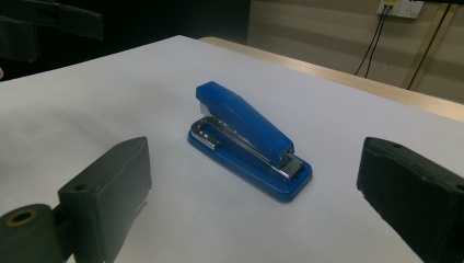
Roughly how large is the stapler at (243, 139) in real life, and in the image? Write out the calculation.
Real size ≈ 12.9 cm
Opposite edges: (201, 110), (305, 184)
Size in the image = √((305 - 201)² + (184 - 110)²) = 128 px
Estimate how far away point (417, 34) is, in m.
1.112
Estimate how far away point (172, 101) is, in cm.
33.4
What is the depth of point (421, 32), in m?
1.099
